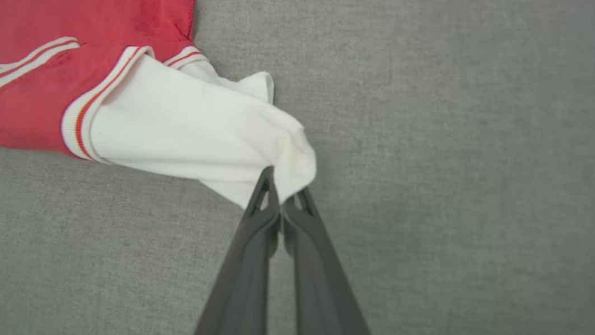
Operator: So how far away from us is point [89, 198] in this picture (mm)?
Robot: 160
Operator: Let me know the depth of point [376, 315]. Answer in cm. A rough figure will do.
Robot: 13
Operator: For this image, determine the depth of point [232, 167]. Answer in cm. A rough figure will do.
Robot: 13
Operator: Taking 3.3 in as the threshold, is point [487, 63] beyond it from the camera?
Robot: yep
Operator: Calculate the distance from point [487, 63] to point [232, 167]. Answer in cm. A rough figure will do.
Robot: 15
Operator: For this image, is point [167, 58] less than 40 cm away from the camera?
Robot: yep
